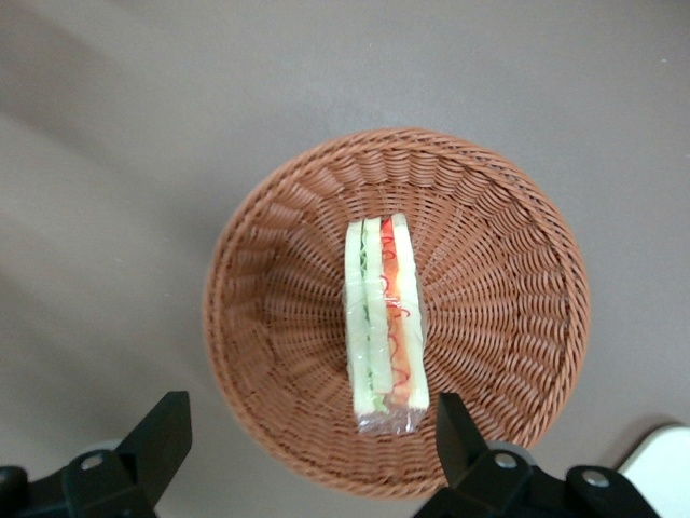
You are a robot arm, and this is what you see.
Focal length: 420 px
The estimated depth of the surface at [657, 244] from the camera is 35.6 centimetres.
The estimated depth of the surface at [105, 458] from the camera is 10.7 centimetres.
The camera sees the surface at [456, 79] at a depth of 33.9 centimetres.
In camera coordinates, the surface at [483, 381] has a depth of 36.2 centimetres.
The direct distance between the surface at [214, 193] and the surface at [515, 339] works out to 28.7 centimetres.
